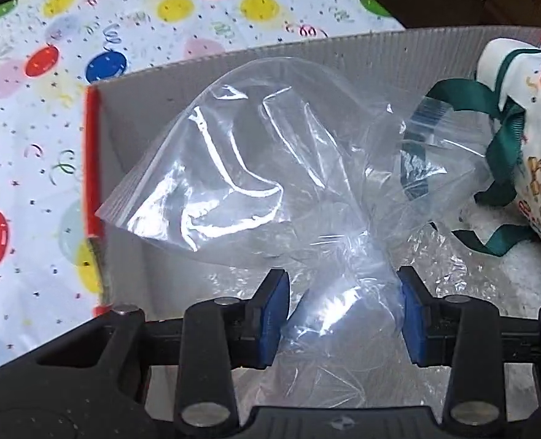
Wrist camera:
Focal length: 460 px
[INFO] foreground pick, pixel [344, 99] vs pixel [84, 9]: pixel [344, 99]
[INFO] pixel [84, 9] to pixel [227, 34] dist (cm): 16
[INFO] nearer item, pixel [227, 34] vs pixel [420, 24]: pixel [227, 34]
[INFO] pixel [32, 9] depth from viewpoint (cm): 43
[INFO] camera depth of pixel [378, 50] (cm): 24
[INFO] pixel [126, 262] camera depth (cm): 20
